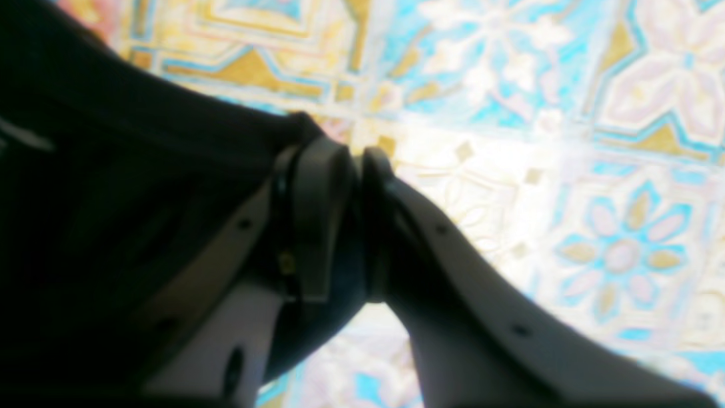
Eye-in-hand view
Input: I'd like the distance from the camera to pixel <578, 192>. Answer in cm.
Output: 16.4 cm.
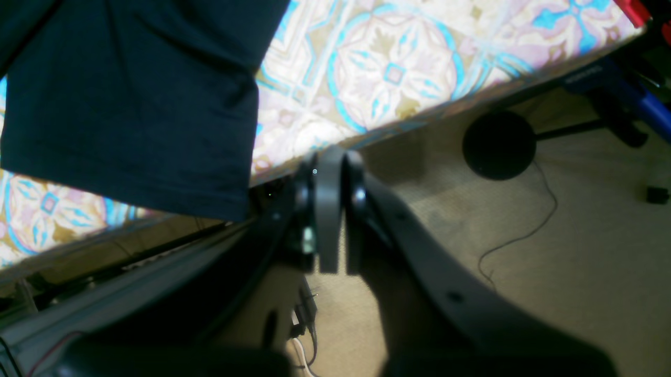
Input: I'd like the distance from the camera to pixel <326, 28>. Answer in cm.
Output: 18.7 cm.
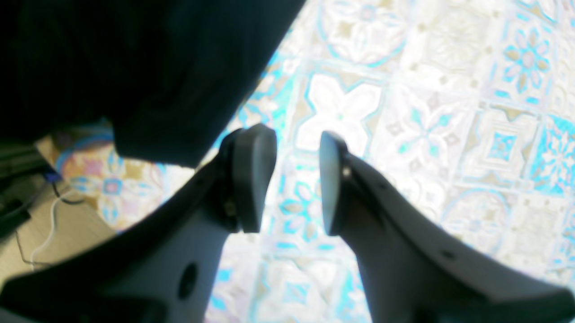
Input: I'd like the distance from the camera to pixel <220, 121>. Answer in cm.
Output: 19.4 cm.
